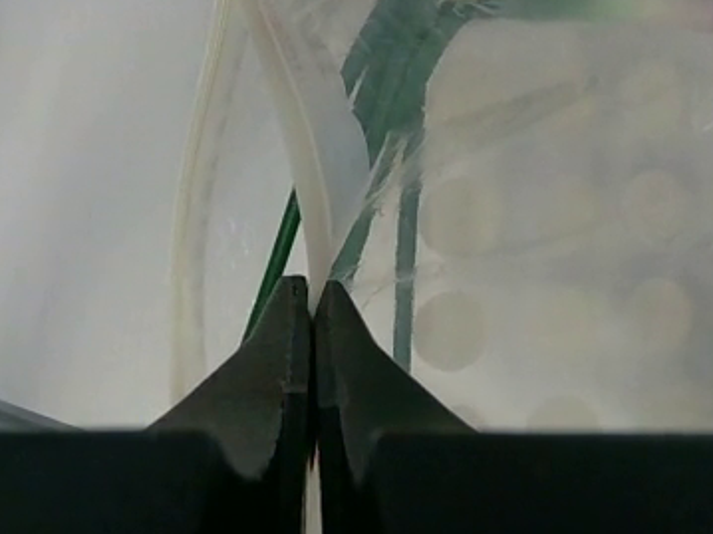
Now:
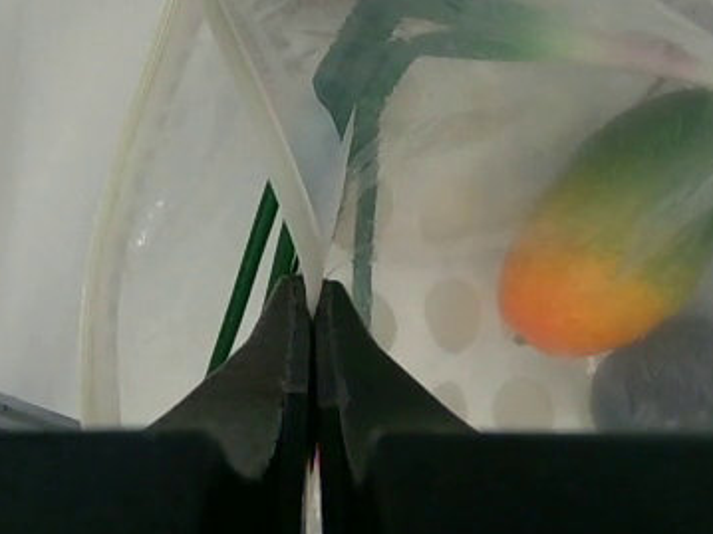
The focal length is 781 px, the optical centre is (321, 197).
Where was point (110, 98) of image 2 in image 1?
[87, 83]
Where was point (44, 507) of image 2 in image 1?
on the gripper
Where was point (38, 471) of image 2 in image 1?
on the gripper
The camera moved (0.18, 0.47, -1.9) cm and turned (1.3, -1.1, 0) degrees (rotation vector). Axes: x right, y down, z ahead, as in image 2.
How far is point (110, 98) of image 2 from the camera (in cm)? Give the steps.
Match in image 1: (87, 83)
Lens distortion: small
Corrected for the turn = (87, 83) rotated by (-1.3, 1.1, 0) degrees = (104, 102)
Parallax in x = 104 - 110 = -6 px, too small to triangulate
Depth ≈ 45.9 cm
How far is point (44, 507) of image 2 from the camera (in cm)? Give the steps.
Match in image 1: it moves with the camera, so can't triangulate
Depth ≈ 3.2 cm
